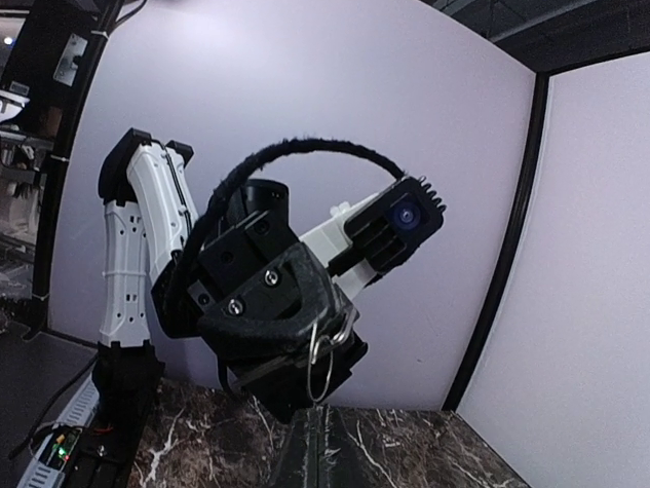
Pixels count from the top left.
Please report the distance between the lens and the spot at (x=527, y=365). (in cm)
67.1 cm
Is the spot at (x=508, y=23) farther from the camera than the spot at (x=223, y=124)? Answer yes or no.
yes
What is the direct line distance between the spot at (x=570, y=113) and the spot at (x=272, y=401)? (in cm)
91.8 cm
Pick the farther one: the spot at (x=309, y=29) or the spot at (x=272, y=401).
the spot at (x=309, y=29)
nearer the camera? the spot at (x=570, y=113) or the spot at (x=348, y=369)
the spot at (x=348, y=369)
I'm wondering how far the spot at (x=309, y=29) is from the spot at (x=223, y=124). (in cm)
26.4 cm
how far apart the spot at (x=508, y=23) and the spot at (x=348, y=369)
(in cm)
363.2 cm
